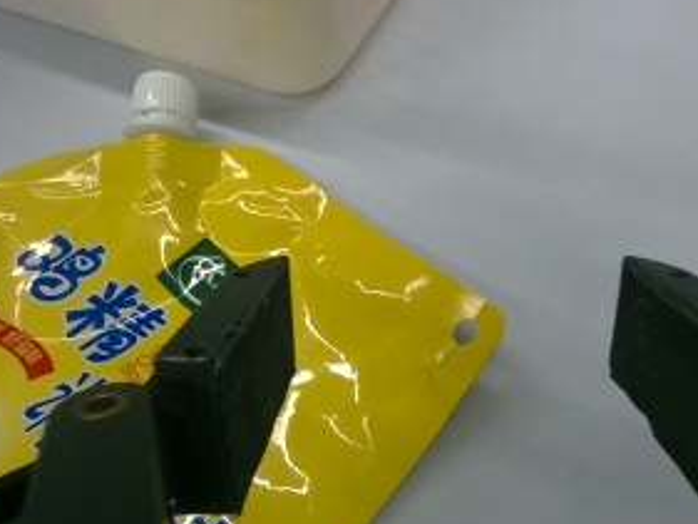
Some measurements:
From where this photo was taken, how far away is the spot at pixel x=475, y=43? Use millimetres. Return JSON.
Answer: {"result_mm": 204}
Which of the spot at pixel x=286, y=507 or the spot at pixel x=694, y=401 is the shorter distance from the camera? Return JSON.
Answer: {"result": "spot at pixel x=694, y=401"}
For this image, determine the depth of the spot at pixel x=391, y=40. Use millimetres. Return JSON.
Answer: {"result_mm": 209}
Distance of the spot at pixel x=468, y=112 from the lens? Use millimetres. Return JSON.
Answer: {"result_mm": 187}
